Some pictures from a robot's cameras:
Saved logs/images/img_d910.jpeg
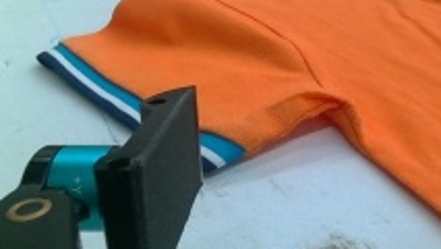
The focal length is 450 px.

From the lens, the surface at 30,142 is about 214 mm away.
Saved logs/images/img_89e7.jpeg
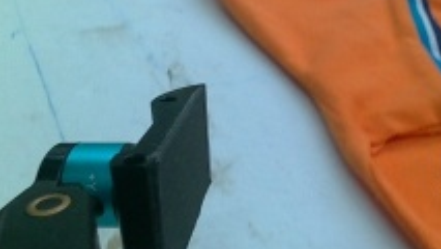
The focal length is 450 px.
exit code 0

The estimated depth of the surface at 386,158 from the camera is 186 mm.
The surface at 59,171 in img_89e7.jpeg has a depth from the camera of 84 mm.
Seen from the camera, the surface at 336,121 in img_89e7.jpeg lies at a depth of 198 mm.
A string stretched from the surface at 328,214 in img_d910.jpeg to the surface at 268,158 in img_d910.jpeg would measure 40 mm.
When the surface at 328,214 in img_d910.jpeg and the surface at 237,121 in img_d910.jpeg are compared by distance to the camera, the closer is the surface at 328,214 in img_d910.jpeg.
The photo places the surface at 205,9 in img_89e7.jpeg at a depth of 303 mm.
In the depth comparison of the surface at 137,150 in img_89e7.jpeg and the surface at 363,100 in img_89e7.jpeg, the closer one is the surface at 137,150 in img_89e7.jpeg.
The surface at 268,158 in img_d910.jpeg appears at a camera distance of 197 mm.
